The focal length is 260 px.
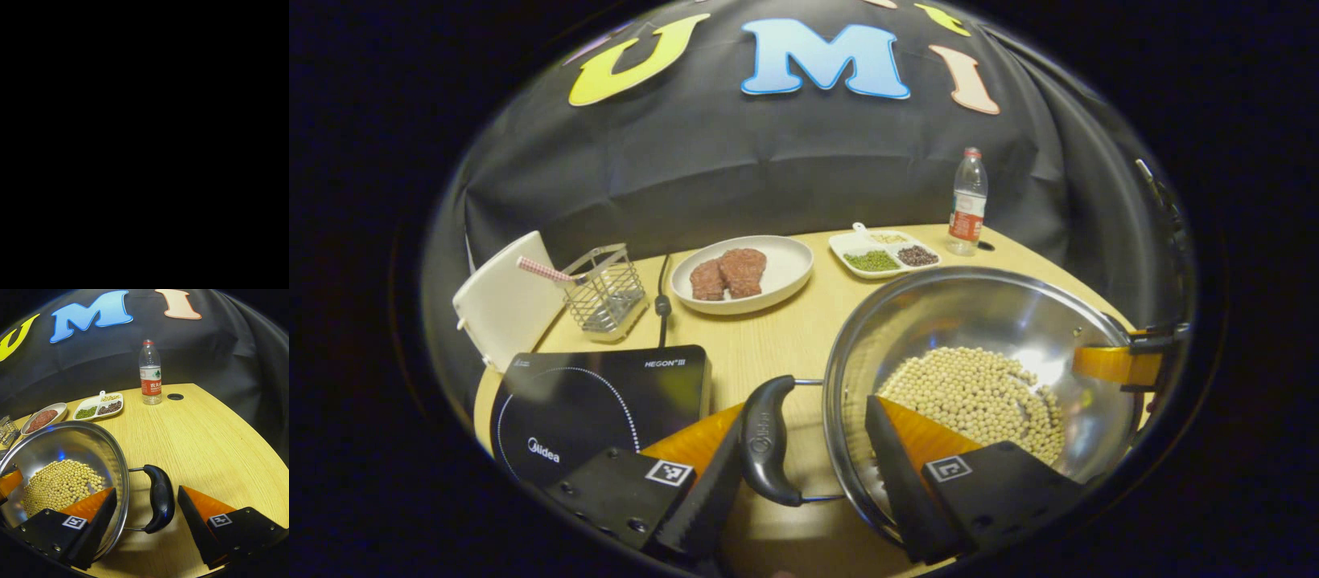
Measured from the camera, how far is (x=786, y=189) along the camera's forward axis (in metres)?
0.478

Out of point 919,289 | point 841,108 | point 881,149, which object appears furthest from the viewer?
point 881,149

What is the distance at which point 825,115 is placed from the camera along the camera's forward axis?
38.9 centimetres

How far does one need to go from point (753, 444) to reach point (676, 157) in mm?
524

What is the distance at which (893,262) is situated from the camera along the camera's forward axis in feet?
1.245

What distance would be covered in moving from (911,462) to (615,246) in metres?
0.407

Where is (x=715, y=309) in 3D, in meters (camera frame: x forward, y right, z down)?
(0.289, -0.105, 0.022)

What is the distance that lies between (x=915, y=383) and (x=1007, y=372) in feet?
0.338

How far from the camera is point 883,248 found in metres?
0.415

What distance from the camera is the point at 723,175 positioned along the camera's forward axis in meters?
0.431

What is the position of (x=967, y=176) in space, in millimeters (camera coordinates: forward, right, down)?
(345, 293, -239)

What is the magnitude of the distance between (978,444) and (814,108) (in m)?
0.575

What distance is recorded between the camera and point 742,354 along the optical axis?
25.5 centimetres

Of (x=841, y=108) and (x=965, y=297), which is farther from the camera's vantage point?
(x=841, y=108)

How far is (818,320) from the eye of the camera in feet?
0.980

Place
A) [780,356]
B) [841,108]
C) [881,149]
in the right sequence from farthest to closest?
[881,149] > [841,108] > [780,356]

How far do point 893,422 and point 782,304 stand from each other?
24.2cm

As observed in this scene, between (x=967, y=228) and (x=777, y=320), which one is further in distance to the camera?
(x=967, y=228)

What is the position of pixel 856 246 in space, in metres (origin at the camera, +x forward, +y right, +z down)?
(0.421, 0.087, -0.088)

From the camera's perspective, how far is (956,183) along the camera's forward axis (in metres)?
0.376

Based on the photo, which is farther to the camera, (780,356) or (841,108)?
(841,108)

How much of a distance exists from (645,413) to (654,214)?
0.471m

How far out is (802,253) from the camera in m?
0.406
